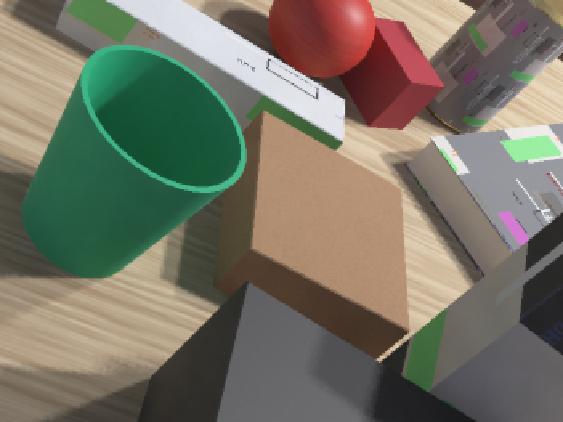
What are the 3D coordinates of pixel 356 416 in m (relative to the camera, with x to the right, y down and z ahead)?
(0.031, 0.084, 0.458)

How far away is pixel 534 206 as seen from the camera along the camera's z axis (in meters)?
0.787

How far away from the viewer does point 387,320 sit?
1.938 feet

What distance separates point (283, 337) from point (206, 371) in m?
0.035

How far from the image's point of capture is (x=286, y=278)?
0.572 metres

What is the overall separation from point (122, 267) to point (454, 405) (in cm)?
16.9

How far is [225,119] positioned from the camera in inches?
20.83

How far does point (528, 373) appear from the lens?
489 mm

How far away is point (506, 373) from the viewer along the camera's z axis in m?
0.492

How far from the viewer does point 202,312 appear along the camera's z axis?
564mm

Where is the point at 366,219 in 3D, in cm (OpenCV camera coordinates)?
(4.8, 0.5, 63.7)

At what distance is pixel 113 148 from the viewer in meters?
0.464

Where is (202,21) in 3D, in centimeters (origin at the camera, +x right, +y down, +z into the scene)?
(-4.7, -11.4, 66.4)

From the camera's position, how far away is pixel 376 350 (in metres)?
0.608
